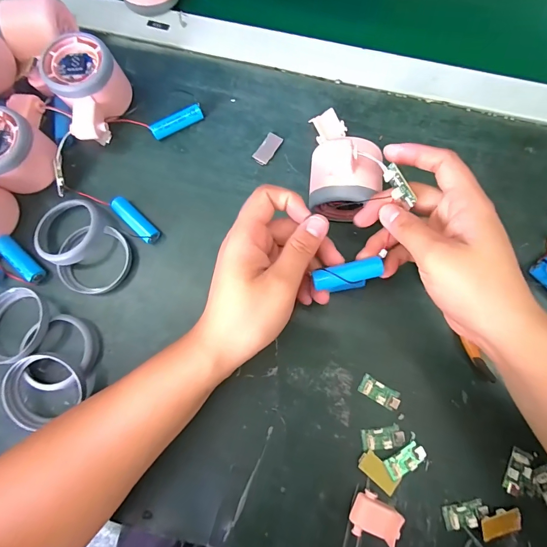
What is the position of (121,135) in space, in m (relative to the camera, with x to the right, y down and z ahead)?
(-0.145, -0.133, 0.336)

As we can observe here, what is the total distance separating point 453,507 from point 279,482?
0.129 metres

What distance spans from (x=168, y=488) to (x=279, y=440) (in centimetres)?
9.0

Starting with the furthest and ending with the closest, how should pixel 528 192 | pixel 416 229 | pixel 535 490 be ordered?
1. pixel 528 192
2. pixel 535 490
3. pixel 416 229

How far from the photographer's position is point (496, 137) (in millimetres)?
317

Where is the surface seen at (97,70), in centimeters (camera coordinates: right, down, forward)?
(-14.8, -17.1, 29.2)

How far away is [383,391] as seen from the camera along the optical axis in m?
0.286

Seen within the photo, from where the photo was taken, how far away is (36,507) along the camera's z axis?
0.770 ft

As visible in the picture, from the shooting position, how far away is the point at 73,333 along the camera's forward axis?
30.8 centimetres

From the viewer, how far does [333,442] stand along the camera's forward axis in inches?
11.22

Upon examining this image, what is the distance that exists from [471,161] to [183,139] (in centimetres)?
27.3

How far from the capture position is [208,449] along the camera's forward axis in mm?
291

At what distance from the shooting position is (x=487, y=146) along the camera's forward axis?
318mm

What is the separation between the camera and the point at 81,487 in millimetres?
242

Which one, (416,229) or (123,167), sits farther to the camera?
(123,167)

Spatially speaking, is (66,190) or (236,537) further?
(66,190)

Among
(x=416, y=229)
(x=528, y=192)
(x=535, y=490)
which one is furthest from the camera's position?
(x=528, y=192)

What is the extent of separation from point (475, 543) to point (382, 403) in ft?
0.373

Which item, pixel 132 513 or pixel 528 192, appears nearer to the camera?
pixel 132 513

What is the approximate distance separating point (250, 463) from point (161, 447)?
0.230 feet

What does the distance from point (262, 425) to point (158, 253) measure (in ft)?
0.549

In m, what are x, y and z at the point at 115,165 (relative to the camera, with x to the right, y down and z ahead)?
(-0.146, -0.101, 0.328)

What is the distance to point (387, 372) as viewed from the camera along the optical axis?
290 millimetres
